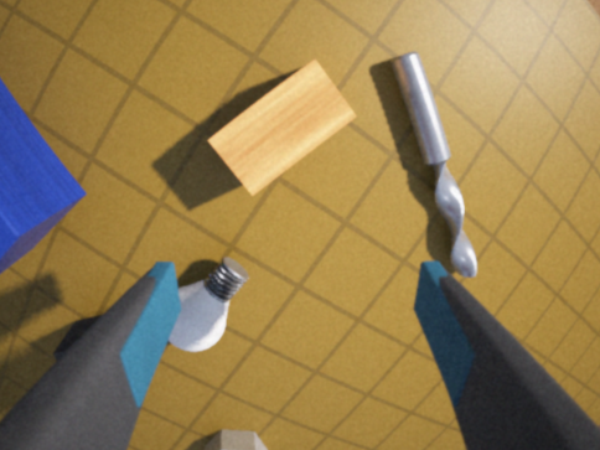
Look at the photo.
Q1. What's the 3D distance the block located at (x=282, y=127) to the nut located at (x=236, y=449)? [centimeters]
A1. Approx. 16.7 cm.

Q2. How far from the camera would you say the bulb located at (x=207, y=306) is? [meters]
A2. Approx. 0.156 m.

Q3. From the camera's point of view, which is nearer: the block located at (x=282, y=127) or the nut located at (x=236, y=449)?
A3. The block.

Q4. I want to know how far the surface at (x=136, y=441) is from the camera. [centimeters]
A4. Approx. 20.3 cm.

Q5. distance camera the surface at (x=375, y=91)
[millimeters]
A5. Approx. 164 mm.

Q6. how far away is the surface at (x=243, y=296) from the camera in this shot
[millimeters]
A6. Approx. 183 mm.

